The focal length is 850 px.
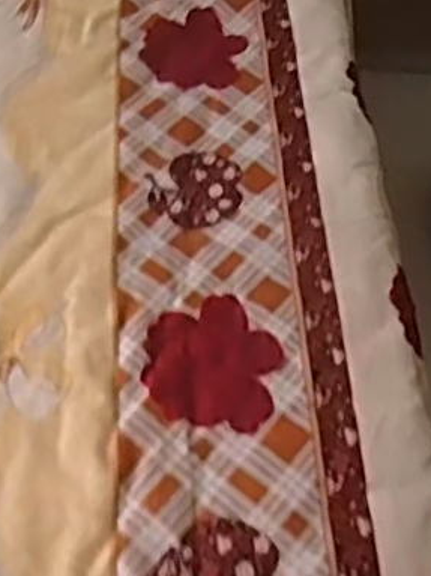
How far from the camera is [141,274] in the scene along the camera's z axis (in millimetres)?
751

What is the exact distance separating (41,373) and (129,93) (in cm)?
31.0

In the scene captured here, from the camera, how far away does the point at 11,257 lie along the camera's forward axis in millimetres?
744

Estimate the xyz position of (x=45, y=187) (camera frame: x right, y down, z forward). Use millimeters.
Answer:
(-158, -94, 784)

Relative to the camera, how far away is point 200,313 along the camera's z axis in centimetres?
74.1

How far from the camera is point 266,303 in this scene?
2.452 feet

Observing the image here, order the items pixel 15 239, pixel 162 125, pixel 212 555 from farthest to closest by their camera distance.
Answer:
pixel 162 125 → pixel 15 239 → pixel 212 555

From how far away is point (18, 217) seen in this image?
76.4 centimetres

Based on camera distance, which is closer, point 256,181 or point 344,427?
point 344,427

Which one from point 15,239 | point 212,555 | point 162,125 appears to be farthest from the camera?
point 162,125

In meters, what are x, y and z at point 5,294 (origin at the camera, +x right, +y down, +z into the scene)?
(-0.179, 0.004, 0.725)

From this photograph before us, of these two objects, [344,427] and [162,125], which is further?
[162,125]

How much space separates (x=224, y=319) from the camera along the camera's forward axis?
739mm

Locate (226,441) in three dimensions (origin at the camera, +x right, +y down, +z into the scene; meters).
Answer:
(0.007, 0.116, 0.690)

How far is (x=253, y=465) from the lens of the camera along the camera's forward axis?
68.4 cm

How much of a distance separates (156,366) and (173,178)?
191 millimetres

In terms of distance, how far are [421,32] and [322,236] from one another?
788 mm

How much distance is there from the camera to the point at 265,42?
89.8cm

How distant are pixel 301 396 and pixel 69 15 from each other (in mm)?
475

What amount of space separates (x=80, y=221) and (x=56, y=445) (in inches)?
8.12

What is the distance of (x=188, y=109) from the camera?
0.849 m

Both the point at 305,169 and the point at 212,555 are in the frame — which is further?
the point at 305,169

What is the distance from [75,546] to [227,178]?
351mm
